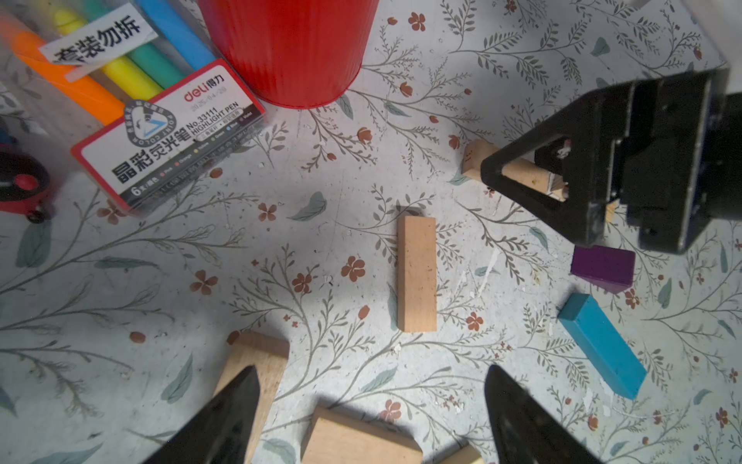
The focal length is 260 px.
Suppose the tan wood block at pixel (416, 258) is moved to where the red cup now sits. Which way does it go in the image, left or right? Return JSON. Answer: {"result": "left"}
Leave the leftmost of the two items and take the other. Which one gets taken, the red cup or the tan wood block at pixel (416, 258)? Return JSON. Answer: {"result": "the tan wood block"}
